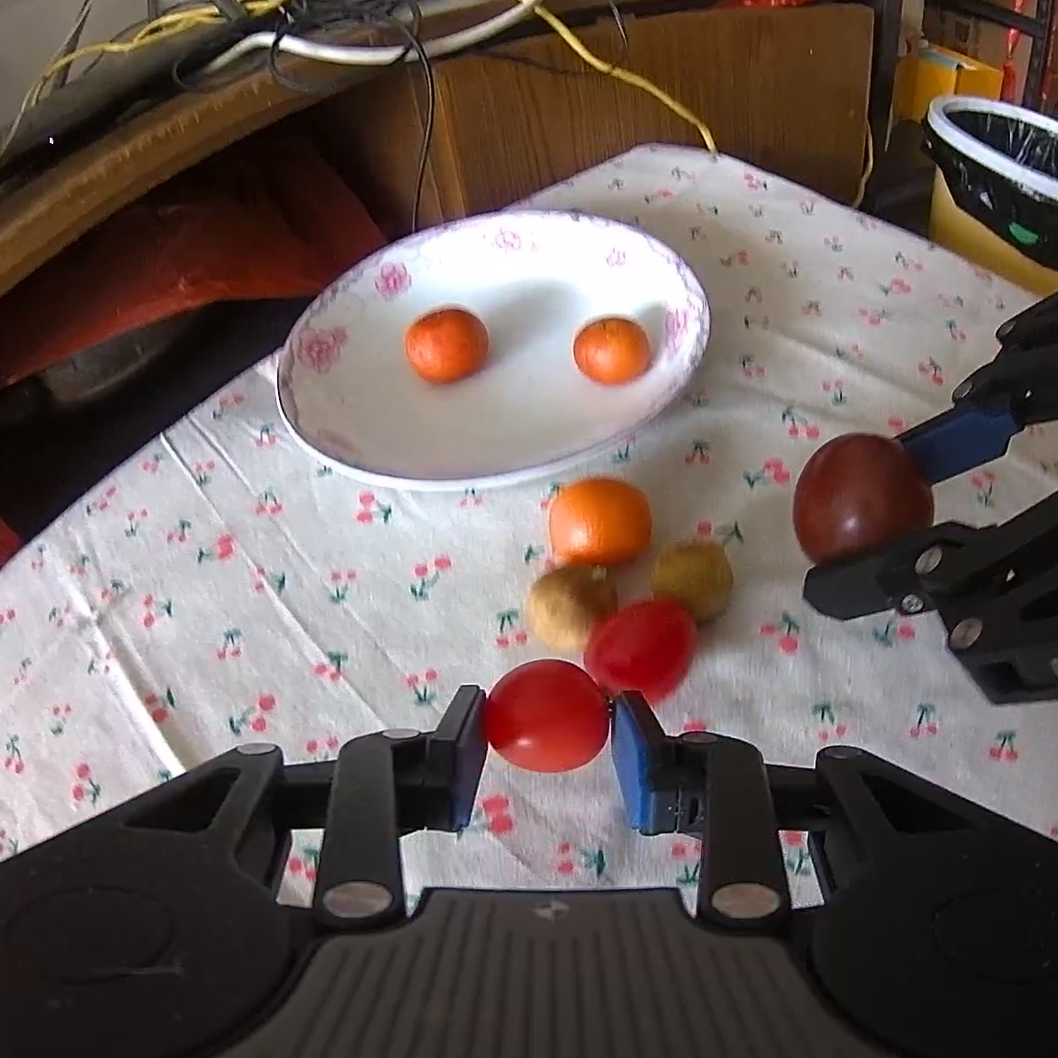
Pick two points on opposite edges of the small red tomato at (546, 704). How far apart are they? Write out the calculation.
Real span ≈ 2.7 cm
Edges: (546, 659), (546, 773)
Span in pixels = 773 - 659 = 114 px
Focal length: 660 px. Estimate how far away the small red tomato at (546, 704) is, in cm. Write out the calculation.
Distance from the camera = focal length · real span / span in pixels = 660 · 2.7 / 114 = 15.6 cm
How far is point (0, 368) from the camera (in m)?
0.29
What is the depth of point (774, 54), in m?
0.39
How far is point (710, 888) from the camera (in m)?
0.06
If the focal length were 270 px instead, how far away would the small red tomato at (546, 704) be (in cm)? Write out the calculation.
Distance from the camera = focal length · real span / span in pixels = 270 · 2.7 / 114 = 6.4 cm
